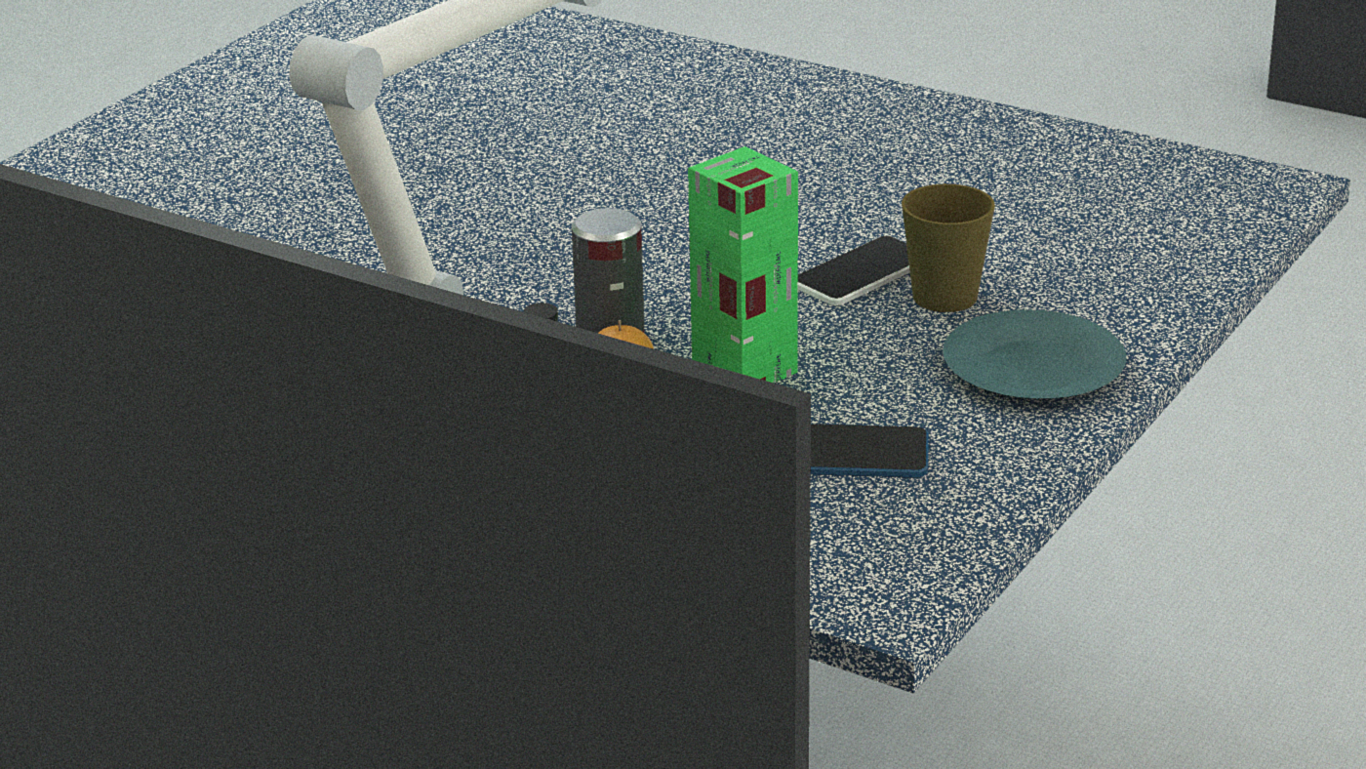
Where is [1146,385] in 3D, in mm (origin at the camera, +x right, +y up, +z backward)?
(429, -1, -2424)

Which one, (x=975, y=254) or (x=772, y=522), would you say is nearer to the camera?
(x=772, y=522)

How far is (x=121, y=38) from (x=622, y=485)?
138.39 inches

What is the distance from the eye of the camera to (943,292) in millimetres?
2541

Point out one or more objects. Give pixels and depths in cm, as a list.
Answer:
- phone (868, 451): 231.7 cm

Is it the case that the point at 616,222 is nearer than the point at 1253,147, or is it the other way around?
the point at 616,222

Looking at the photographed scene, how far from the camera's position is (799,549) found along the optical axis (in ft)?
5.865

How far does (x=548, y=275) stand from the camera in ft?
8.659

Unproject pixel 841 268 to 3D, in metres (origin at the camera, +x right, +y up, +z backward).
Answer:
(0.159, 0.116, -2.622)

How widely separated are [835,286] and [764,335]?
0.670ft

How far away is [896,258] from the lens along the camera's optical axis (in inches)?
103.94

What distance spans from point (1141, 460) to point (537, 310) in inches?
63.47

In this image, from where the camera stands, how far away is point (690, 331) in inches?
99.70

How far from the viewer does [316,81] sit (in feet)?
7.098

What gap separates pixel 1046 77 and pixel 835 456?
268.1 cm

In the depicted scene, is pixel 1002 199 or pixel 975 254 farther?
pixel 1002 199

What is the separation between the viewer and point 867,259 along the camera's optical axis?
2.639 meters

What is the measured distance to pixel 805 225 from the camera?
2.726m
